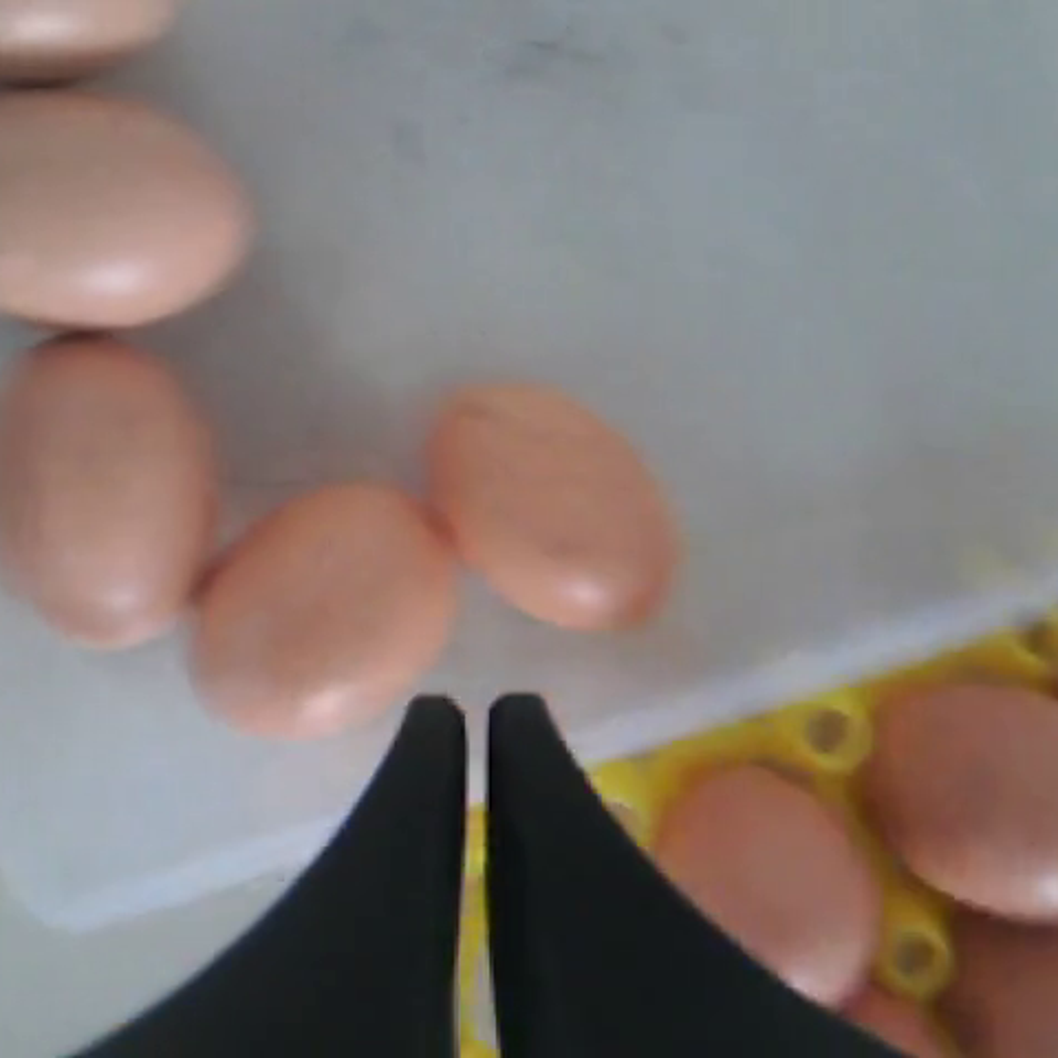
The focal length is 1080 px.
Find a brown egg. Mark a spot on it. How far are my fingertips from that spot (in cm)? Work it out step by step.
Where the fingertips would meet: pixel (487, 770), depth ≈ 12.0 cm
Brown egg: pixel (58, 208), depth ≈ 17.9 cm
Ahead = object depth - fingertip depth = 17.9 - 12.0 = 5.9 cm
Right of the fingertips ≈ -7.0 cm
Down from the fingertips ≈ -7.7 cm
Straight-line distance = sqrt(ahead^2 + right^2 + down^2) = sqrt(5.9^2 + (-7.0)^2 + (-7.7)^2) = 12.0 cm
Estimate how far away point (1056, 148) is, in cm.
25.8
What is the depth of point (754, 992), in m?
0.067
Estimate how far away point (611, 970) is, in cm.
6.8
